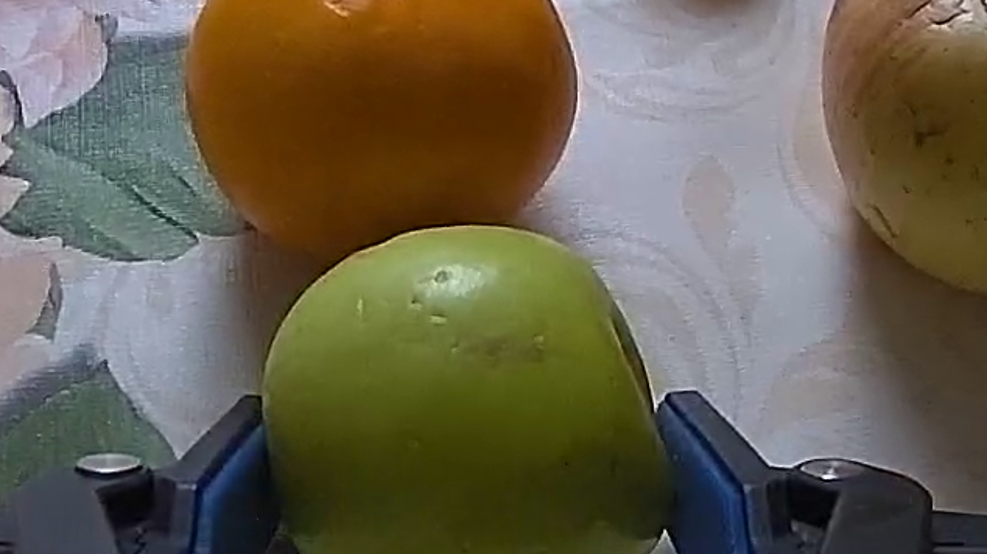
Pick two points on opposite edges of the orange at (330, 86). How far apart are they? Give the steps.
Physical size ≈ 5.6 cm
Edges: (191, 121), (564, 28)
Apparent size = √((564 − 191)² + (121 − 28)²) = 384 px
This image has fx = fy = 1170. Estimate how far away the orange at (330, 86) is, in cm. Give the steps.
Depth = focal length × physical size ÷ apparent size = 1170 × 5.6 ÷ 384 = 17.1 cm
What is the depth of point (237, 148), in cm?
16.0
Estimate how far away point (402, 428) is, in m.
0.119
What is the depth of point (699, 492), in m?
0.119
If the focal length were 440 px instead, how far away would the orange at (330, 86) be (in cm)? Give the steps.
Depth = focal length × physical size ÷ apparent size = 440 × 5.6 ÷ 384 = 6.4 cm
